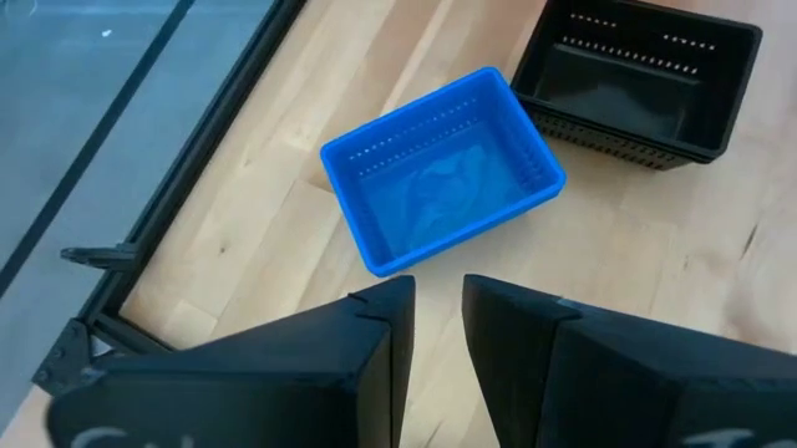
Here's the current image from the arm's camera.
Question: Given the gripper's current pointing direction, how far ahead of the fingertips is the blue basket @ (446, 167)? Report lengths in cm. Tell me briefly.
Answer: 26.8 centimeters forward.

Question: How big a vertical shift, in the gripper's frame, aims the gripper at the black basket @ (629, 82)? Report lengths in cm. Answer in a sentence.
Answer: Nudge it 5.5 centimeters up.

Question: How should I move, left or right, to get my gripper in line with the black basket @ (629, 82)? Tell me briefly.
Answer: Right, I think.

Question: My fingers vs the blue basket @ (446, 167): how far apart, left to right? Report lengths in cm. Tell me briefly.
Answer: From here, 2.9 centimeters right.

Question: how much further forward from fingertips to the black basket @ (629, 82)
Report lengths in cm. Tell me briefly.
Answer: 29.9 centimeters ahead.

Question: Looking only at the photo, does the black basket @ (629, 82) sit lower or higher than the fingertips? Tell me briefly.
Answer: In the photo, the black basket @ (629, 82) appears higher than the fingertips.

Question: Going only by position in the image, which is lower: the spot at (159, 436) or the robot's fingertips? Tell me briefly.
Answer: The spot at (159, 436) is lower in the image.

